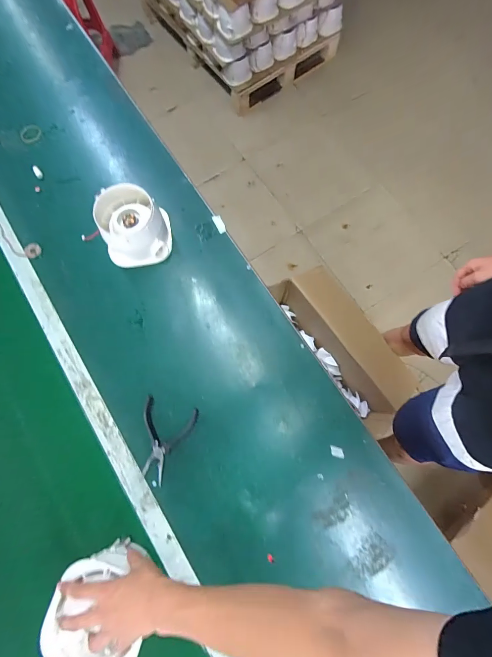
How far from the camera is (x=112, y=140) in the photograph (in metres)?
0.733

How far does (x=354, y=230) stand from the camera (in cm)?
155.7

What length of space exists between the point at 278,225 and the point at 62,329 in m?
1.179

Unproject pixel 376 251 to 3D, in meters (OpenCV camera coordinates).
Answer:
(0.650, -0.384, 1.522)

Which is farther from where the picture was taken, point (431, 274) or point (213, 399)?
point (431, 274)

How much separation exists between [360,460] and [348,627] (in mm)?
348

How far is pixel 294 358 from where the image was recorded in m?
0.624

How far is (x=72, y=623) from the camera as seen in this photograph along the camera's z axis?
0.414m

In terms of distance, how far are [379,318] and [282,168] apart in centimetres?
101.1

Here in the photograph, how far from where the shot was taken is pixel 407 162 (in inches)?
83.60

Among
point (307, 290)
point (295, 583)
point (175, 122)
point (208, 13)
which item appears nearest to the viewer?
point (295, 583)

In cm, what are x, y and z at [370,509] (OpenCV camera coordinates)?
(22.9, 33.3, 56.1)

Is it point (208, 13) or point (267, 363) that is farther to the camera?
point (208, 13)

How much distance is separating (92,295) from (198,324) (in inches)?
9.21

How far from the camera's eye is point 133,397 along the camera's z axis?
592 millimetres

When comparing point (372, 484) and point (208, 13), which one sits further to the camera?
point (208, 13)

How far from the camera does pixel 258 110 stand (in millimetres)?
1747

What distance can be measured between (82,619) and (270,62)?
2162 millimetres

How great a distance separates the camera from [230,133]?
1750 mm

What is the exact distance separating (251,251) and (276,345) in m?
0.944

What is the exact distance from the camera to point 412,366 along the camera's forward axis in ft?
4.577

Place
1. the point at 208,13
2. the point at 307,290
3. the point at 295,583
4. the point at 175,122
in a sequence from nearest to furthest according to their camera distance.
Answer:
the point at 295,583 < the point at 307,290 < the point at 208,13 < the point at 175,122

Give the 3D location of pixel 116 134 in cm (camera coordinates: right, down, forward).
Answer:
(-31.1, -46.7, 73.4)
